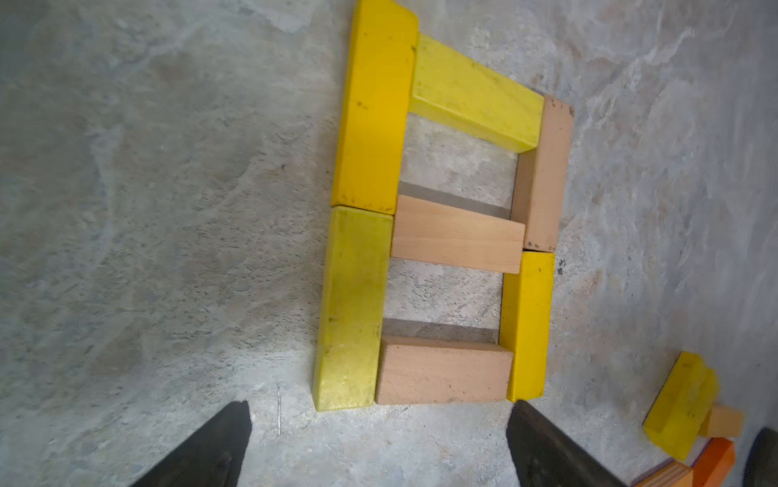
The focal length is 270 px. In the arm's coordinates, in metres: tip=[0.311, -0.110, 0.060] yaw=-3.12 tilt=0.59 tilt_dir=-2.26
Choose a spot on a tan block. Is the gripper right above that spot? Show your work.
Tan block: pixel (428, 371)
Where the gripper would land: (348, 368)
Error right in the image ≈ 0.043 m
Error up in the image ≈ -0.008 m
Image right, in the arm's axes = (cos(yaw), sin(yaw)) = (cos(-3.12), sin(-3.12)) = (-1.000, -0.022)
Image up, in the arm's axes = (-sin(yaw), cos(yaw)) = (0.022, -1.000)
Move = error right × image right + error up × image up = 0.043 × (-1.000, -0.022) + (-0.008) × (0.022, -1.000) = (-0.043, 0.007) m
Target = tip + move = (0.311, -0.110) + (-0.043, 0.007) = (0.268, -0.103) m
Length of the move = √((-0.043)² + 0.007²) = 0.044 m
Lined up (within 0.02 m)? 0.044 ≥ 0.02, so no
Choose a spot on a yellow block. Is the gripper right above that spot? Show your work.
Yellow block: pixel (463, 95)
Where the gripper would land: (348, 368)
Error right in the image ≈ 0.061 m
Error up in the image ≈ 0.127 m
Image right, in the arm's axes = (cos(yaw), sin(yaw)) = (cos(-3.12), sin(-3.12)) = (-1.000, -0.022)
Image up, in the arm's axes = (-sin(yaw), cos(yaw)) = (0.022, -1.000)
Move = error right × image right + error up × image up = 0.061 × (-1.000, -0.022) + 0.127 × (0.022, -1.000) = (-0.058, -0.128) m
Target = tip + move = (0.311, -0.110) + (-0.058, -0.128) = (0.253, -0.238) m
Length of the move = √((-0.058)² + (-0.128)²) = 0.141 m
Lined up (within 0.02 m)? 0.141 ≥ 0.02, so no
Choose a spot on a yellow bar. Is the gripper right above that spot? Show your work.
Yellow bar: pixel (385, 29)
Where the gripper would land: (348, 368)
Error right in the image ≈ 0.016 m
Error up in the image ≈ 0.146 m
Image right, in the arm's axes = (cos(yaw), sin(yaw)) = (cos(-3.12), sin(-3.12)) = (-1.000, -0.022)
Image up, in the arm's axes = (-sin(yaw), cos(yaw)) = (0.022, -1.000)
Move = error right × image right + error up × image up = 0.016 × (-1.000, -0.022) + 0.146 × (0.022, -1.000) = (-0.013, -0.146) m
Target = tip + move = (0.311, -0.110) + (-0.013, -0.146) = (0.298, -0.256) m
Length of the move = √((-0.013)² + (-0.146)²) = 0.147 m
Lined up (within 0.02 m)? 0.147 ≥ 0.02, so no
